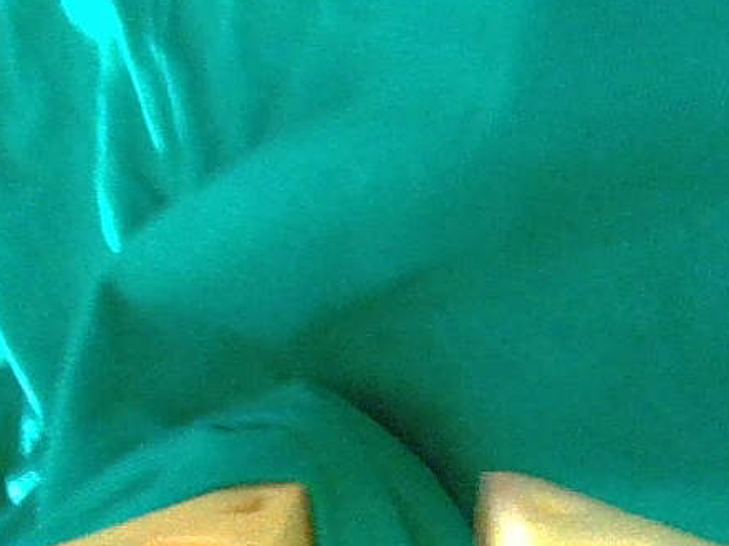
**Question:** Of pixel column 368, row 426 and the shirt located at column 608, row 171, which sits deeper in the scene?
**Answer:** pixel column 368, row 426

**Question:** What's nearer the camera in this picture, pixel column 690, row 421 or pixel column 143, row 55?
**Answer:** pixel column 690, row 421

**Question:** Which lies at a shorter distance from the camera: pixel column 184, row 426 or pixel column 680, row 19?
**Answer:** pixel column 680, row 19

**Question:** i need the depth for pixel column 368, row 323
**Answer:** 0.135 metres

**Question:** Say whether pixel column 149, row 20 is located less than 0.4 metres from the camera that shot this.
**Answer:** yes

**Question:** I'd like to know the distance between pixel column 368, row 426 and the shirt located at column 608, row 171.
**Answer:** 0.065 metres

